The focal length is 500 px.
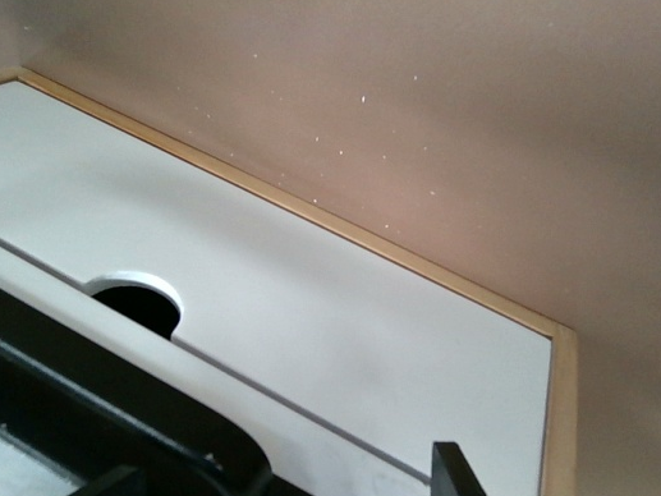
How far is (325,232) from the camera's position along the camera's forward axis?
0.826ft

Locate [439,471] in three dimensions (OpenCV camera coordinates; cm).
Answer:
(3.0, 6.2, 13.4)

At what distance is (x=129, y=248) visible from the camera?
21.0 cm

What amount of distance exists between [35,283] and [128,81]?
0.132 m

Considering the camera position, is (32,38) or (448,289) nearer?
(448,289)

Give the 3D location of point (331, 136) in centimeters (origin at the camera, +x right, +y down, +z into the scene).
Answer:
(0.1, -5.2, 23.6)

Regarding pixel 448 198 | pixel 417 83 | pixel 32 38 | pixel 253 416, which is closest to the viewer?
pixel 253 416

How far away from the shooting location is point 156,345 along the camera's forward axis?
0.174m

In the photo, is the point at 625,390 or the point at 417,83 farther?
the point at 625,390

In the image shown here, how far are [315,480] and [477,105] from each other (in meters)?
0.154

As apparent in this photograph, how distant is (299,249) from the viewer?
23.8 centimetres

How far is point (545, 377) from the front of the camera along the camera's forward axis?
0.700ft

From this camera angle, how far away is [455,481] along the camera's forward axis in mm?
121

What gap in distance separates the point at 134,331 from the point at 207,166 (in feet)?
0.376

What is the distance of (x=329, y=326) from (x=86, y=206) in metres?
0.123

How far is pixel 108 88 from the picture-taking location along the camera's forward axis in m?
0.274

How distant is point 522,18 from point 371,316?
12.8 cm

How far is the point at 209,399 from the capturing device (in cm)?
16.4

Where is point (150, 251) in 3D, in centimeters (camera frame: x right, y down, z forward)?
(-7.8, 0.1, 21.2)

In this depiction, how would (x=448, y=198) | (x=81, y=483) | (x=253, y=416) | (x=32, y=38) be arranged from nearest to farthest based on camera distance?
1. (x=81, y=483)
2. (x=253, y=416)
3. (x=448, y=198)
4. (x=32, y=38)

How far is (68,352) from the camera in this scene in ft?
0.463

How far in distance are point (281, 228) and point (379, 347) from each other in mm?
80

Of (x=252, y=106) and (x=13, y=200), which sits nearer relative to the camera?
(x=13, y=200)
